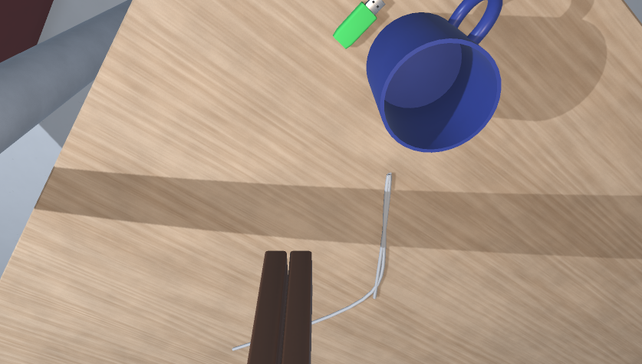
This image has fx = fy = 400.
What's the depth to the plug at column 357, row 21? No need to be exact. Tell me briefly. Roughly 33 cm from the viewpoint.
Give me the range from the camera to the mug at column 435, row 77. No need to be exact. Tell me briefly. 37 cm from the camera.
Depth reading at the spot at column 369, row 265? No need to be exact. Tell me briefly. Close to 51 cm.
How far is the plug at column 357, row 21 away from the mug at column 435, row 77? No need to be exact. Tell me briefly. I'd say 9 cm.
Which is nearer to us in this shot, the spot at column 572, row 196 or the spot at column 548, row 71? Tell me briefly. The nearer one is the spot at column 548, row 71.
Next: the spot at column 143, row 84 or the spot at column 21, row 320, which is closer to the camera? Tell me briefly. The spot at column 143, row 84 is the nearer one.
